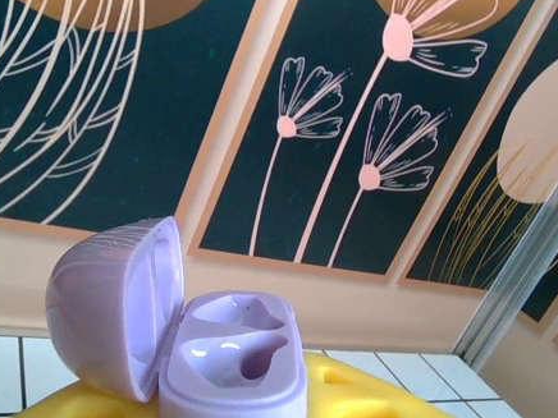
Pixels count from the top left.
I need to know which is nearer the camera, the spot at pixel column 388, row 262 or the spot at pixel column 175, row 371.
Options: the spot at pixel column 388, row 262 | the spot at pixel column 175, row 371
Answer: the spot at pixel column 175, row 371
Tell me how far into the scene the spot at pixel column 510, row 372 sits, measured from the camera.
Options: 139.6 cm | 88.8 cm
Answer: 88.8 cm
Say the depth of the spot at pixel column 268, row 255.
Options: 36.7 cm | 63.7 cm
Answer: 63.7 cm
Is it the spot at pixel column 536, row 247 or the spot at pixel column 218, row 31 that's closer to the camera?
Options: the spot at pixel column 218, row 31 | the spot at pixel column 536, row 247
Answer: the spot at pixel column 218, row 31
